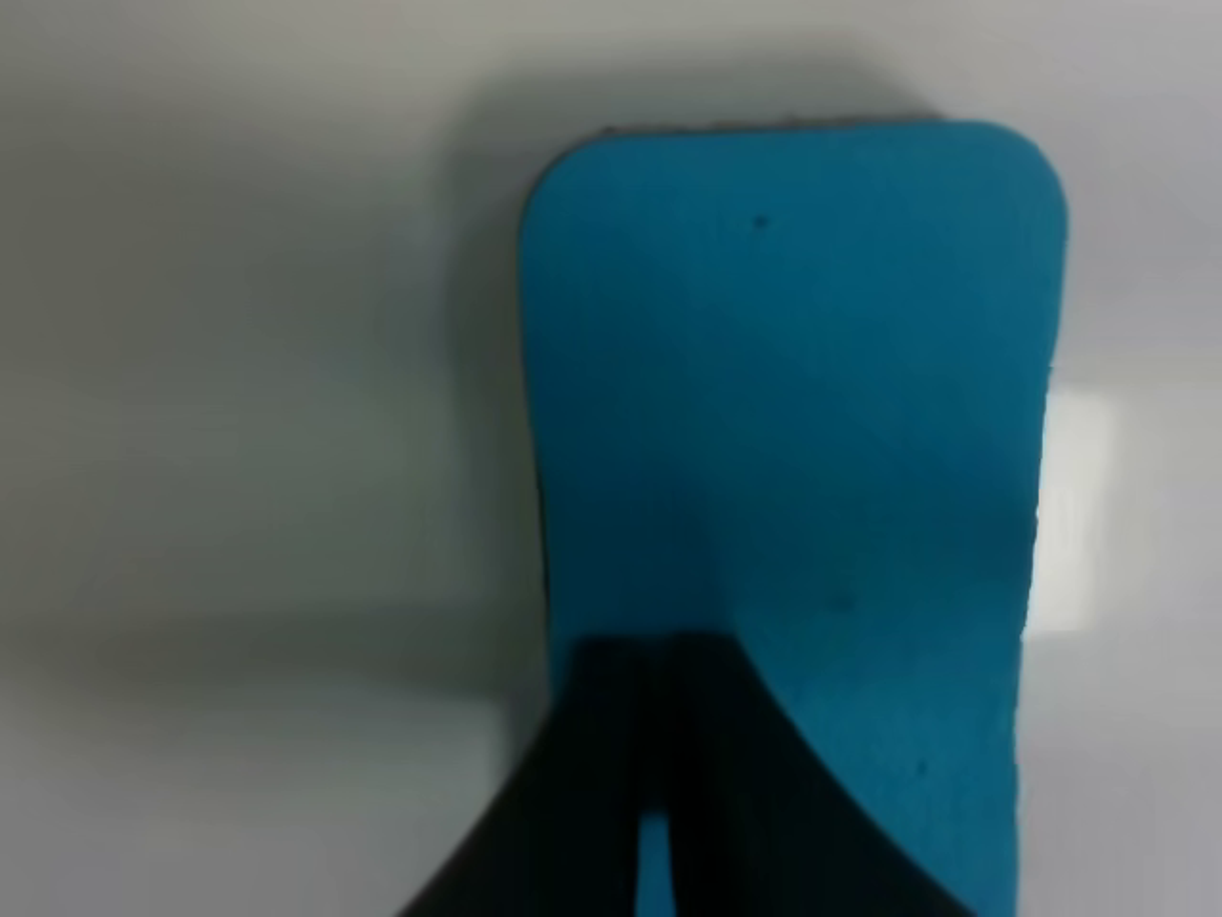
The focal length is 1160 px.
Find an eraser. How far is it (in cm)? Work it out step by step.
Location: (800, 381)
Edges: (543, 486), (1034, 523)
Span in the image = √((1034 − 543)² + (523 − 486)²) = 492 px
True span ≈ 4.8 cm
Distance from the camera = focal length × true span / span in the image = 1160 × 4.8 / 492 = 11.3 cm
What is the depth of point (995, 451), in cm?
11.2
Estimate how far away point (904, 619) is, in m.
0.115
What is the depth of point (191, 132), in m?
0.107
